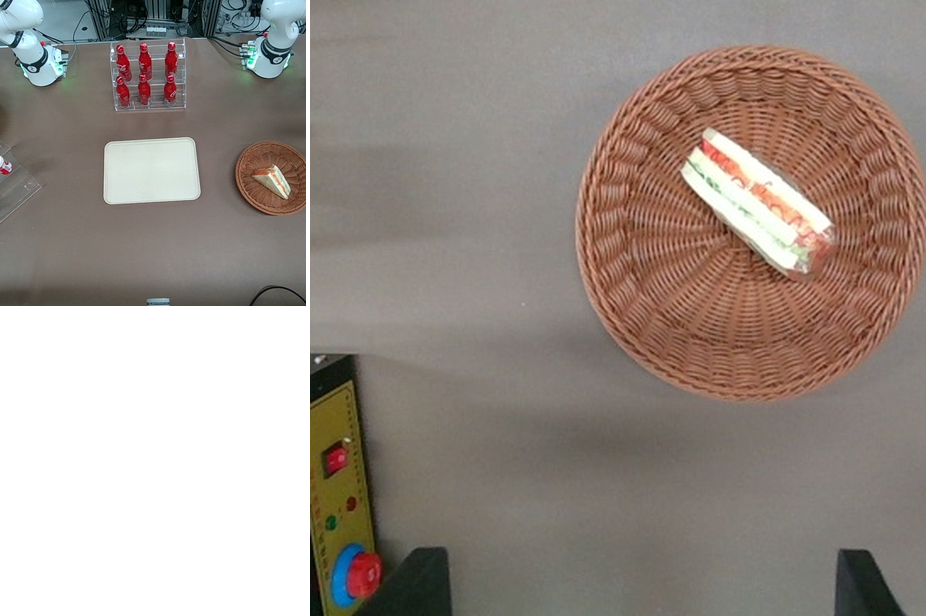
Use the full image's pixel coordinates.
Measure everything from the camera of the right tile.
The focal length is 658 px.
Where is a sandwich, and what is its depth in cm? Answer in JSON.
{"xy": [758, 202], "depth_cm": 49.9}
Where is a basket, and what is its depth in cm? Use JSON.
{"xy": [658, 315], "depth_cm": 60.6}
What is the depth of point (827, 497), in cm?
66.3
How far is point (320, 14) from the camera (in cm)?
55.7
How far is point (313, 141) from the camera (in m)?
0.585
